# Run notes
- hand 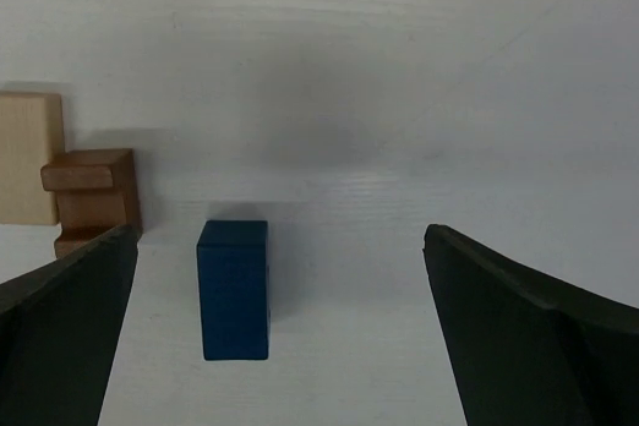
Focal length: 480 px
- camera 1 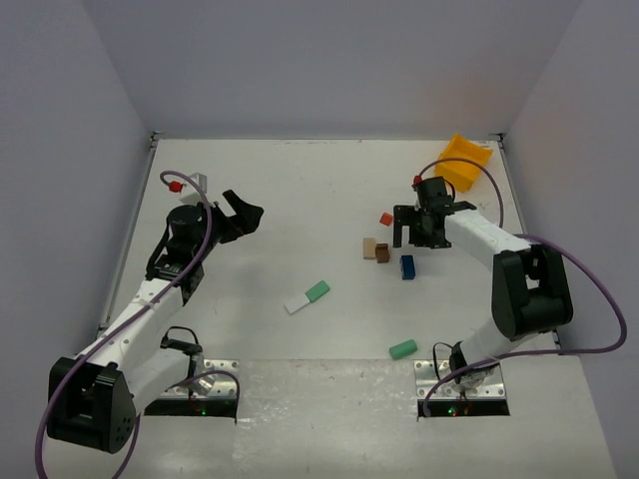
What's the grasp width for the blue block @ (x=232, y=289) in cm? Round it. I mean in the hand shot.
3 cm.

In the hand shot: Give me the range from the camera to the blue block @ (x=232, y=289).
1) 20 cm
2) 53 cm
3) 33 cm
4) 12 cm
1)

